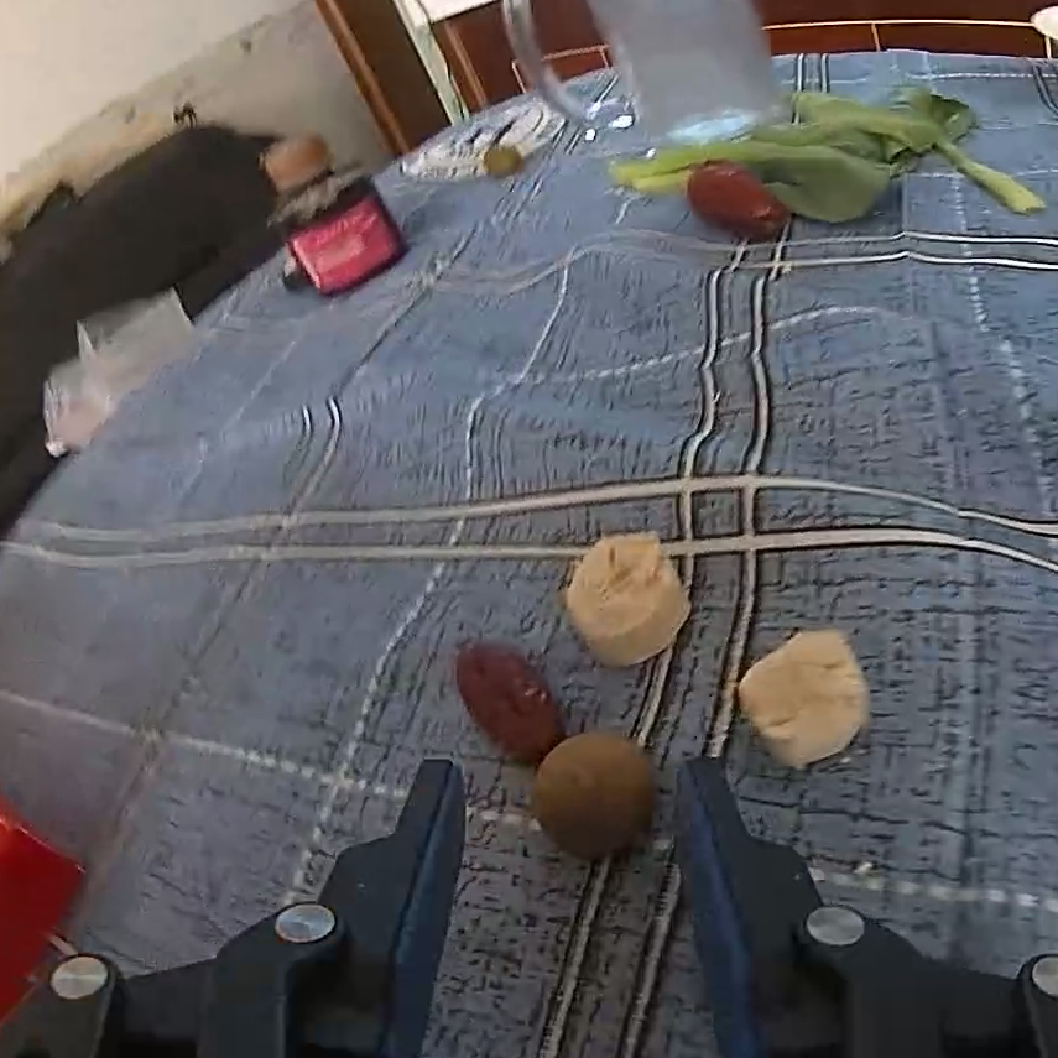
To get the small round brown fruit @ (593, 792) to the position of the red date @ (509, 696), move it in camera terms 0.02 m to the left, 0.01 m up and 0.02 m forward.
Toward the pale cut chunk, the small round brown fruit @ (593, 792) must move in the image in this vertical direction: up.
